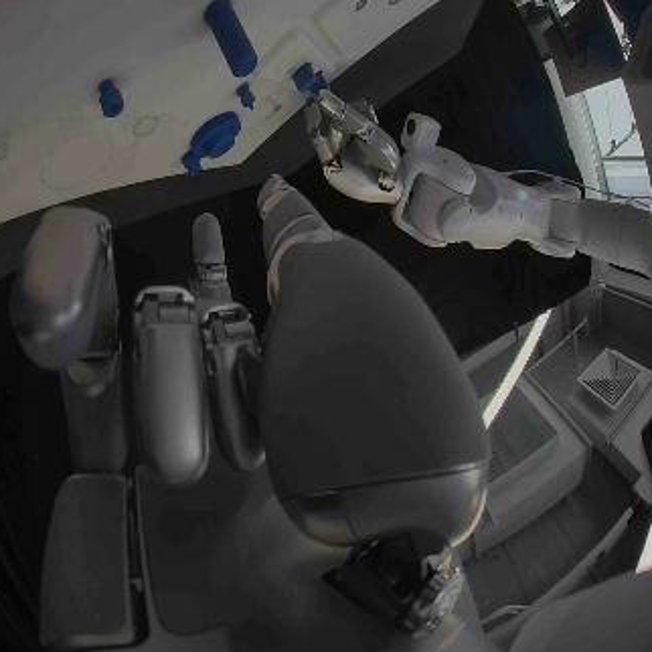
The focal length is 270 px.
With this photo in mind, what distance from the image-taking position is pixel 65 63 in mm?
60

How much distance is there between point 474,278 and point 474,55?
867 millimetres

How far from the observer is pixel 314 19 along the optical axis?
6.76 inches

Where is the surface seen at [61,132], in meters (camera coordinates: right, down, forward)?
(-0.172, -0.098, 0.101)

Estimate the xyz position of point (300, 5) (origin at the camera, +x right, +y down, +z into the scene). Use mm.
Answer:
(-10, -195, 147)

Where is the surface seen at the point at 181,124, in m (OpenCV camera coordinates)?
(-0.134, -0.152, 0.200)

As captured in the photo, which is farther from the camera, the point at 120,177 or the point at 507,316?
the point at 507,316

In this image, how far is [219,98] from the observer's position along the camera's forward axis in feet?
0.668

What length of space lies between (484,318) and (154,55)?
5.030ft

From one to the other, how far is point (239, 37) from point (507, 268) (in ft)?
4.722

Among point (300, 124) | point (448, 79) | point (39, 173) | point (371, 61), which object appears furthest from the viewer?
point (448, 79)

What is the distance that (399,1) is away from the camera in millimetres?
196

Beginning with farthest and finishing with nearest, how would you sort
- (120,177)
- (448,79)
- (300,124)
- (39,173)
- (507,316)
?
(507,316), (448,79), (300,124), (120,177), (39,173)

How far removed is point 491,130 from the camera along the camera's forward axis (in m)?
1.098

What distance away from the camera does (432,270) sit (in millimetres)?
1228

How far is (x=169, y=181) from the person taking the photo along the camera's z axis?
0.299 m

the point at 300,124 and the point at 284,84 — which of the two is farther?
the point at 300,124

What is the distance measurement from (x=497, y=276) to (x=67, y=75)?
4.940 feet

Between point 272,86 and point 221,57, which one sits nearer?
point 221,57

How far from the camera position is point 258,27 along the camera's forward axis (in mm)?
146

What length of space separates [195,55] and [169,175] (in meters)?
0.191

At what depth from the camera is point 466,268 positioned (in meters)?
1.212

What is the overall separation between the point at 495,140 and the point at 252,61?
1485 mm
